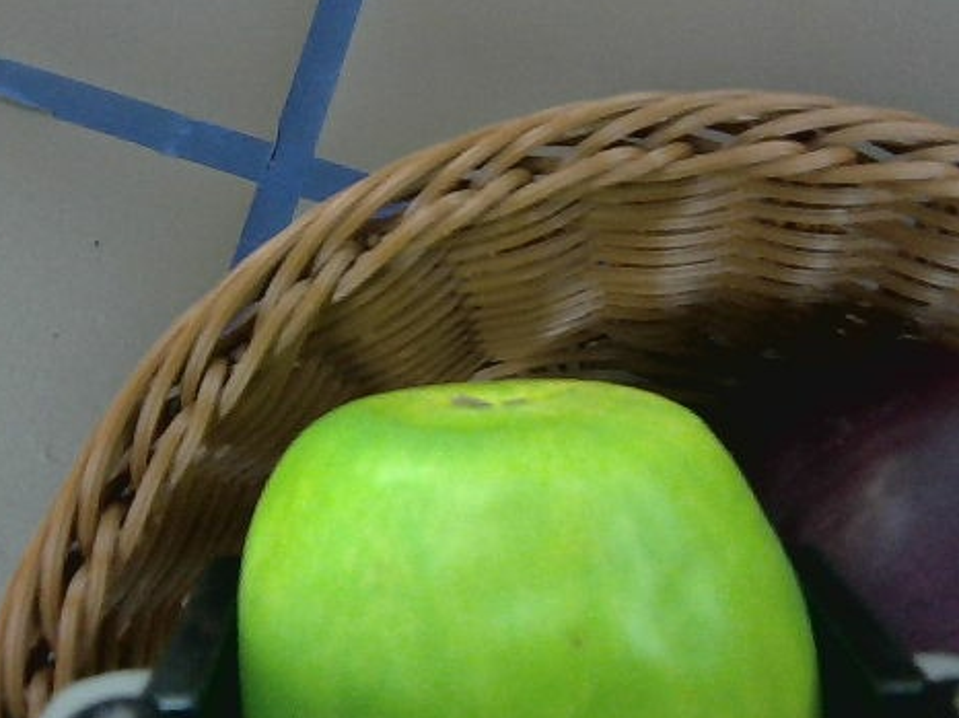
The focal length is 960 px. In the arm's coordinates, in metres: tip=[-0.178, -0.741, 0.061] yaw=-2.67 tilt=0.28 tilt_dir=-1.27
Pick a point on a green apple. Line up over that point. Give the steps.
Green apple: pixel (527, 570)
Going straight down, the gripper lands at: (508, 585)
Offset right in the image ≈ 0.000 m
Offset up in the image ≈ 0.007 m
Image right, in the arm's axes = (cos(yaw), sin(yaw)) = (cos(-2.67), sin(-2.67)) = (-0.891, -0.454)
Image up, in the arm's axes = (-sin(yaw), cos(yaw)) = (0.454, -0.891)
Move = offset right × image right + offset up × image up = 0.000 × (-0.891, -0.454) + 0.007 × (0.454, -0.891) = (0.003, -0.006) m
Target = tip + move = (-0.178, -0.741) + (0.003, -0.006) = (-0.175, -0.747) m
Length of the move = √(0.003² + (-0.006)²) = 0.007 m
Already lined up (within 0.02 m)? 0.007 < 0.02, so yes
